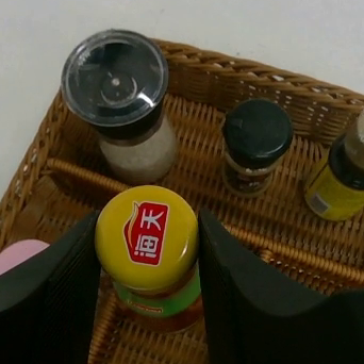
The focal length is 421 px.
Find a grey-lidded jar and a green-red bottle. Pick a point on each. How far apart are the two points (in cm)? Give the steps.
Grey-lidded jar: pixel (117, 99), depth ≈ 23.8 cm
Green-red bottle: pixel (154, 285), depth ≈ 12.3 cm
Difference across the image ≈ 7.7 cm
Depth difference = 23.8 − 12.3 = 11.5 cm
Distance = √(difference across the image² + depth difference²) = √(7.7² + 11.5²) = 13.8 cm
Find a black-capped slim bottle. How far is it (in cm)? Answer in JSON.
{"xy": [255, 145], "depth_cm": 24.6}
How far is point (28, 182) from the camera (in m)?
0.309
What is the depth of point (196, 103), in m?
0.378
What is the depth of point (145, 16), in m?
0.424
